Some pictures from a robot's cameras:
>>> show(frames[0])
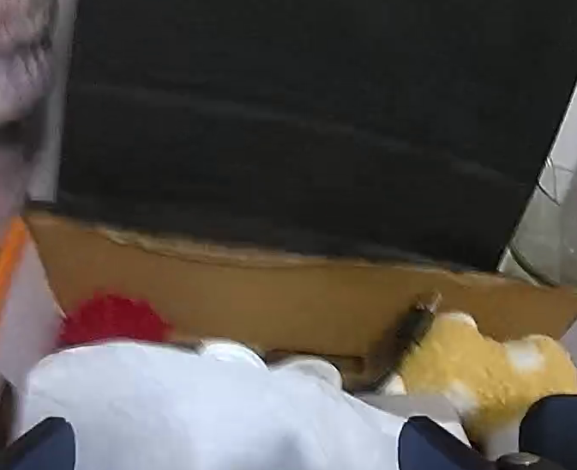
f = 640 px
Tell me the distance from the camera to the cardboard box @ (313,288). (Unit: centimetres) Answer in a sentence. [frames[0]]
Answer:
The cardboard box @ (313,288) lies at roughly 32.4 centimetres from the camera.
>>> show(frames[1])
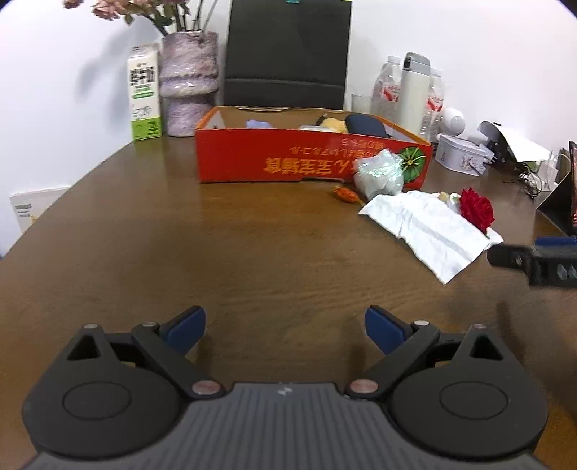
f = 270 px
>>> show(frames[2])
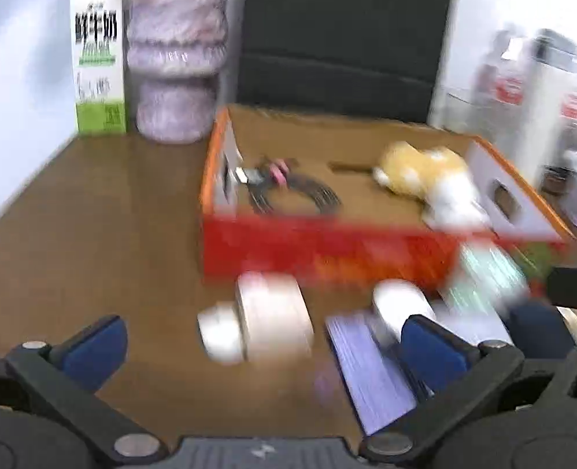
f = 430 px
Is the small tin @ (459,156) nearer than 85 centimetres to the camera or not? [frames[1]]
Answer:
yes
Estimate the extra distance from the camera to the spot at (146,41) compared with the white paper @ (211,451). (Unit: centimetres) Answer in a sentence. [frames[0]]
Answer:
The spot at (146,41) is more remote from the camera than the white paper @ (211,451) by 6.7 centimetres.
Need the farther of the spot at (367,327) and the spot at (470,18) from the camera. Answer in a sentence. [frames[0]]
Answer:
Given the spot at (367,327) and the spot at (470,18), the farther one from the lens is the spot at (367,327).
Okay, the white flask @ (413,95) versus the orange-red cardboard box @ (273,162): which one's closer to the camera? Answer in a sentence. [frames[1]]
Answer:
Weighing the white flask @ (413,95) against the orange-red cardboard box @ (273,162) for camera distance, the nearer is the orange-red cardboard box.
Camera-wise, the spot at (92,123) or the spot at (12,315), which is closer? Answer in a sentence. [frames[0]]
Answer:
Looking at the spot at (92,123) and the spot at (12,315), what sits nearer the lens is the spot at (12,315).
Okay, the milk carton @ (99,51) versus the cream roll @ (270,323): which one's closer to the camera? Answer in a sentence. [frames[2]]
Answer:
In the depth comparison of the milk carton @ (99,51) and the cream roll @ (270,323), the closer one is the cream roll.
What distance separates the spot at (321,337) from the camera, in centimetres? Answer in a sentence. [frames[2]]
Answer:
The spot at (321,337) lies at roughly 31.2 centimetres from the camera.
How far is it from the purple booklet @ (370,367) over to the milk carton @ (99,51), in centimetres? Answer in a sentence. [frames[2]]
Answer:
The direct distance between the purple booklet @ (370,367) and the milk carton @ (99,51) works out to 48.6 centimetres.
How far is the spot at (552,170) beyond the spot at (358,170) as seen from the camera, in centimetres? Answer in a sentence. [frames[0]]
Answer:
The difference in camera distance, the spot at (552,170) minus the spot at (358,170), is 11.3 centimetres.
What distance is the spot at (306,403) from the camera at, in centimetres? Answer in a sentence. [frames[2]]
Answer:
The spot at (306,403) sits 26.6 centimetres from the camera.
